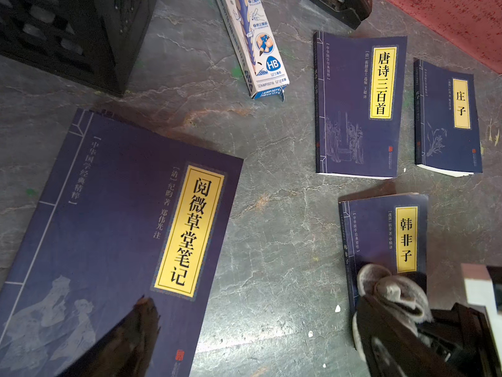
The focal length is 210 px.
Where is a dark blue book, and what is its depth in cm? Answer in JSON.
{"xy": [447, 129], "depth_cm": 39.2}
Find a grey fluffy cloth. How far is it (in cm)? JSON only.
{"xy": [403, 297], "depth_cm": 25.3}
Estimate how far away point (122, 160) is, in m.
0.161
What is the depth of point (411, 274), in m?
0.314
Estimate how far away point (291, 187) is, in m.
0.263
